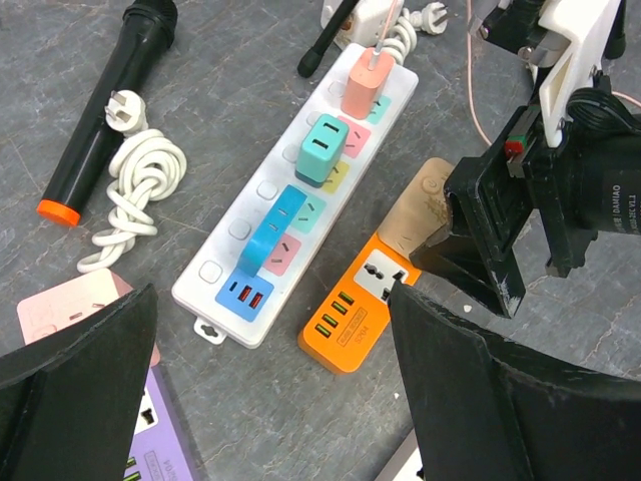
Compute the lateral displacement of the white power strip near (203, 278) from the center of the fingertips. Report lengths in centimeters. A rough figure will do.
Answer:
6 cm left
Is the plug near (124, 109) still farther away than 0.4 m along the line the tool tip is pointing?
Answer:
no
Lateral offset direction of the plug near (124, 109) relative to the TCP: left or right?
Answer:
left
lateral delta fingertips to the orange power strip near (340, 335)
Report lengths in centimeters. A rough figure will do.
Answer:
5 cm right
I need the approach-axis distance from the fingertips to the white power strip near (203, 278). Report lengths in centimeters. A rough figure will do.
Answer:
11 cm
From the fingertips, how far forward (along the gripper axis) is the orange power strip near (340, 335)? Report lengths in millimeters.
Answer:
71 mm
